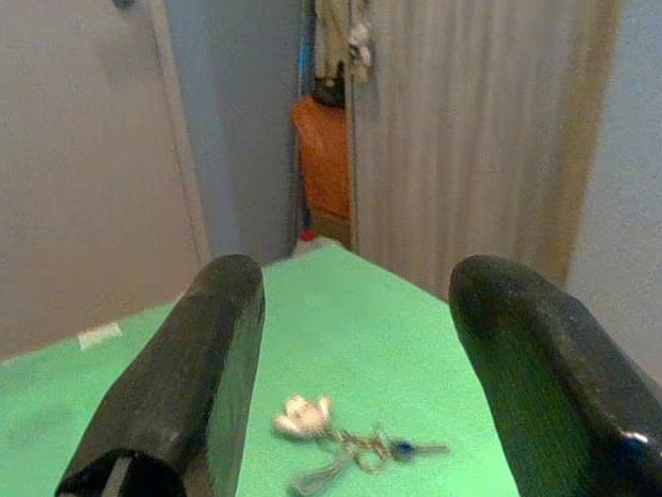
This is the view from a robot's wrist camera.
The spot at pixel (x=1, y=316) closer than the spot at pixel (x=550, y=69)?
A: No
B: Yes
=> A: No
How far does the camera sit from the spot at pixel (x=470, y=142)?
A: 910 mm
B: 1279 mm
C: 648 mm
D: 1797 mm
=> A: 910 mm
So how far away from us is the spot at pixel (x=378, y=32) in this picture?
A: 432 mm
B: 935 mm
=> B: 935 mm
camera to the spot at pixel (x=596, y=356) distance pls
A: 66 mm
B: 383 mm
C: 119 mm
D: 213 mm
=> A: 66 mm
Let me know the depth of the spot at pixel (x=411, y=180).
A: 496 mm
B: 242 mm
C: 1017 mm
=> C: 1017 mm
